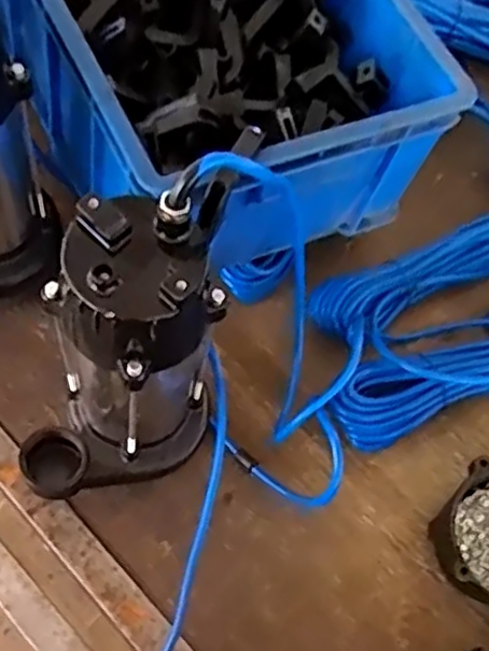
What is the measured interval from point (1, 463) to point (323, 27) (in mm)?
471

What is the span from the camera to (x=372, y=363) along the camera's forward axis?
0.676m

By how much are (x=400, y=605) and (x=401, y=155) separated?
15.42 inches

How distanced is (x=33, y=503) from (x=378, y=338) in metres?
0.355

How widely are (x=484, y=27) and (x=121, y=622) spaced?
776mm

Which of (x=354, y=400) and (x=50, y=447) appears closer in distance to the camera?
(x=50, y=447)

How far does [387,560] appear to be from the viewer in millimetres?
623

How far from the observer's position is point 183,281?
0.408 m

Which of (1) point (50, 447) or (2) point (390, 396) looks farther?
(2) point (390, 396)

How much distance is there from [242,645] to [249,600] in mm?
39

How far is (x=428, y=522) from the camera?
64.3cm

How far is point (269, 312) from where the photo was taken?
731mm

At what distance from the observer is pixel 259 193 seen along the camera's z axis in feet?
1.921

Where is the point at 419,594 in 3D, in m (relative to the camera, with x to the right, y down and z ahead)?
(0.159, 0.243, 0.608)

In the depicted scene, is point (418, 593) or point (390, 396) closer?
point (418, 593)

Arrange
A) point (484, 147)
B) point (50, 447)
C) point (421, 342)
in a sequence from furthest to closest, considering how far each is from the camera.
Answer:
point (484, 147)
point (421, 342)
point (50, 447)

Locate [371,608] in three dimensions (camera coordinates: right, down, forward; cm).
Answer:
(11.5, 25.3, 59.8)

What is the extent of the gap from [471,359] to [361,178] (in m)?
0.196

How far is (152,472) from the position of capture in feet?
1.868

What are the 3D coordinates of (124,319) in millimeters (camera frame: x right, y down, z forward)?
(-68, -1, 401)

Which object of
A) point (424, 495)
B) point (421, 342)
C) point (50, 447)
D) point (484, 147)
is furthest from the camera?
point (484, 147)

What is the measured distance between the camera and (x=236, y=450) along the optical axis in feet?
2.104

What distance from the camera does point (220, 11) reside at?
0.689 metres
